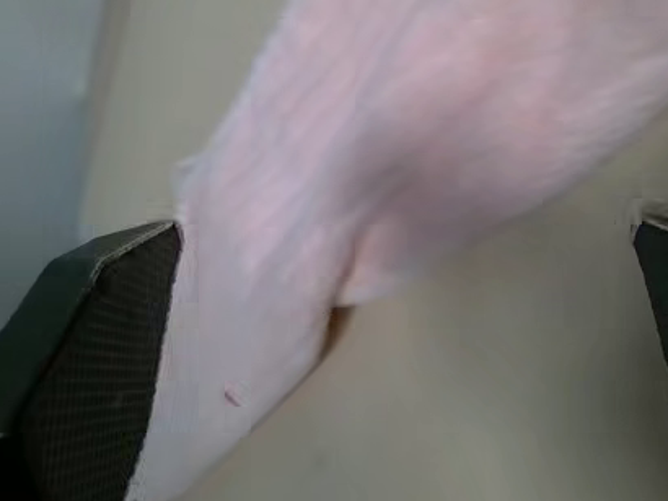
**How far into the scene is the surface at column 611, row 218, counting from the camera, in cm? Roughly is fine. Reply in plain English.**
The distance from the camera to the surface at column 611, row 218 is 10 centimeters.

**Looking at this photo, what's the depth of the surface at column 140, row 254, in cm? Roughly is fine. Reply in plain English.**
Relative to the camera, the surface at column 140, row 254 sits at a depth of 8 centimeters.

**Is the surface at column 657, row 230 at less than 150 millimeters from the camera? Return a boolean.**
True

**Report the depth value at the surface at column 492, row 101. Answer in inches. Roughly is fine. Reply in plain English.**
The surface at column 492, row 101 is at a depth of 4 inches.

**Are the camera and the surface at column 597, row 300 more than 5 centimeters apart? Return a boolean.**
True

